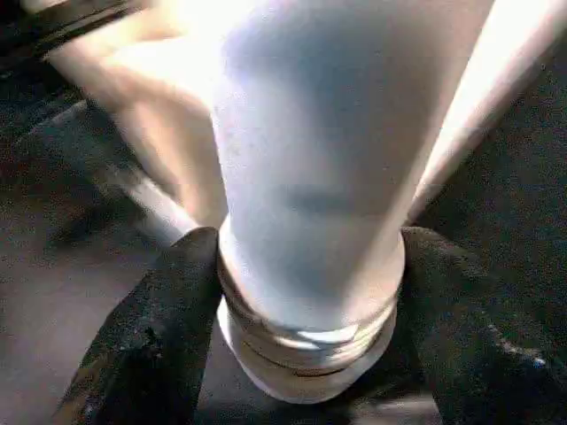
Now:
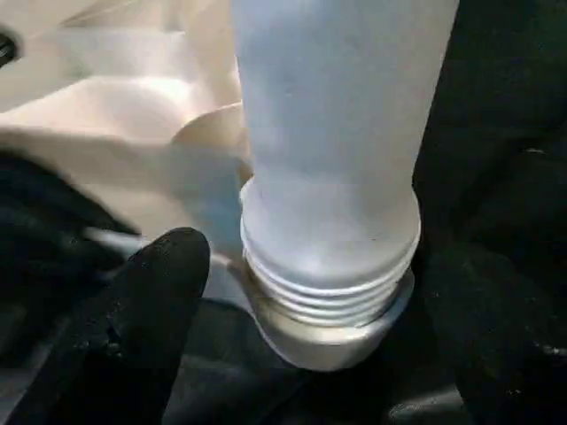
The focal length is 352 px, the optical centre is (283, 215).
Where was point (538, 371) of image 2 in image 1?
on the gripper
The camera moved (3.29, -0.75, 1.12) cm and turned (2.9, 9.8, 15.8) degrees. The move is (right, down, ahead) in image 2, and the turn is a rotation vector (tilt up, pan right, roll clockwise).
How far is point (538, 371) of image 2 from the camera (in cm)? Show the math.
Match in image 1: it moves with the camera, so can't triangulate
Estimated depth ≈ 5.8 cm
